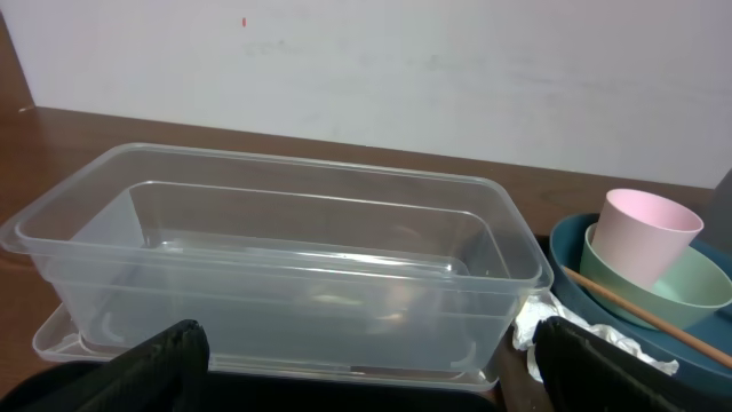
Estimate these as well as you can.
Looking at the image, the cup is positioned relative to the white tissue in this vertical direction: up.
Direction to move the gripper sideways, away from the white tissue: left.
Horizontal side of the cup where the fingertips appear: left
